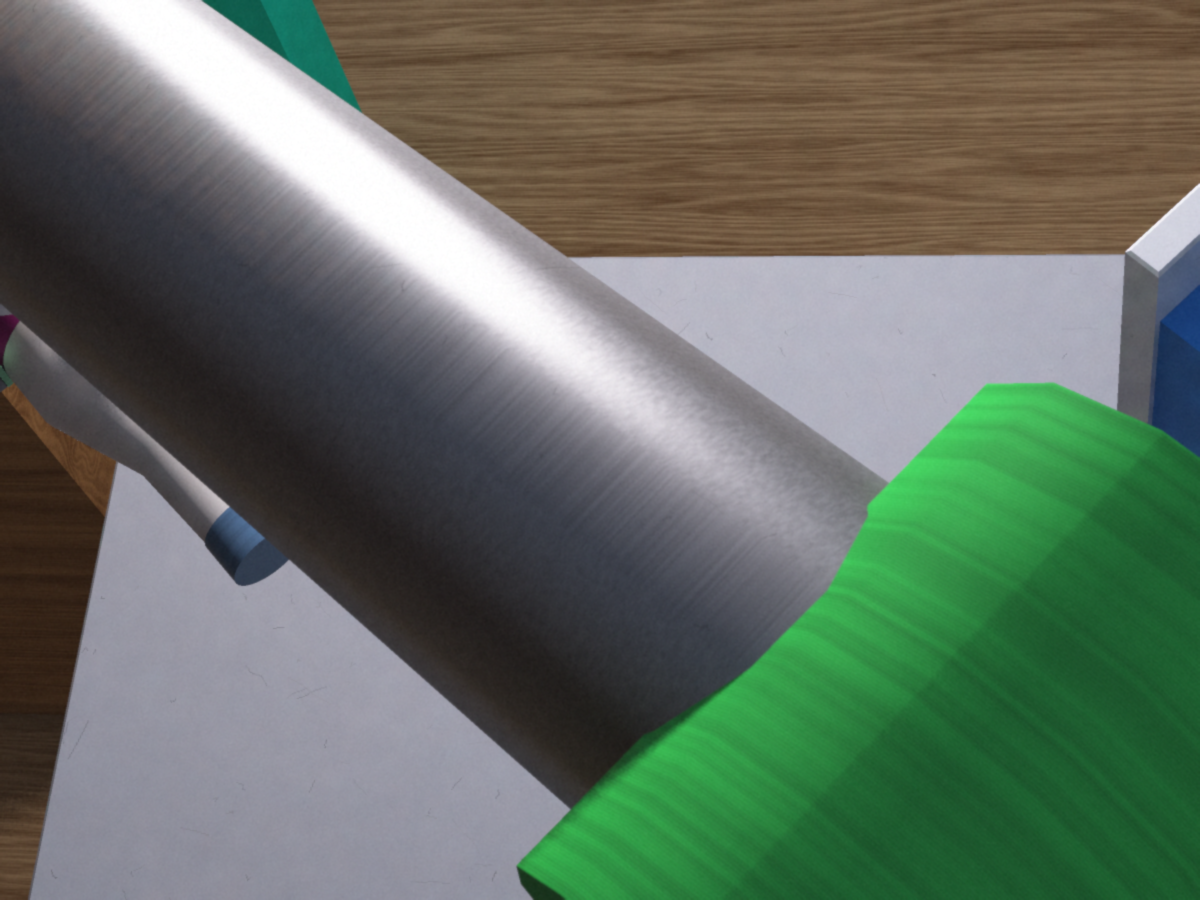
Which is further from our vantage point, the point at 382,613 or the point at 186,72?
the point at 186,72

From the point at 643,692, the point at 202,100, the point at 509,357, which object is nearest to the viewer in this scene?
the point at 643,692

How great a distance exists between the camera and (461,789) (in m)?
1.12

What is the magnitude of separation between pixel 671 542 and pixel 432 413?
54 millimetres

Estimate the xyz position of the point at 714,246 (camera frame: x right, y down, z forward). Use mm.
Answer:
(93, -164, 1939)

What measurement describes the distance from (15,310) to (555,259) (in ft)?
0.43

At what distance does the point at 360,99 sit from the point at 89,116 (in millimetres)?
1599

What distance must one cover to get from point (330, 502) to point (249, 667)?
0.75 m

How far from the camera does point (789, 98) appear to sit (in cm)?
199.2

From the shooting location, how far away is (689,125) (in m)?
2.00

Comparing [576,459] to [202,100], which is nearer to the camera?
[576,459]

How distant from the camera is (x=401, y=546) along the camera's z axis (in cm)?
42.6

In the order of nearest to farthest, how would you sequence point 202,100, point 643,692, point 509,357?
point 643,692
point 509,357
point 202,100

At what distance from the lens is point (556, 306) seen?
437mm

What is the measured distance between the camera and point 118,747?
3.821ft

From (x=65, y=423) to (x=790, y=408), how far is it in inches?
17.71

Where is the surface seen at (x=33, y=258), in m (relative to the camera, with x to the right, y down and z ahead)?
(-0.116, -0.039, 0.493)

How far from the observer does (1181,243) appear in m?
0.65

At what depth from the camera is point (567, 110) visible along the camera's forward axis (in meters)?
2.02

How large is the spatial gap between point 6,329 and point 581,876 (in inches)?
20.63

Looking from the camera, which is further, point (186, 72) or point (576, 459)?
point (186, 72)

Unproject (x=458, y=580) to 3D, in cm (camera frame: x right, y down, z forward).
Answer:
(-2.5, 2.3, 41.6)

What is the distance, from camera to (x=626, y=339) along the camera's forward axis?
0.43 metres
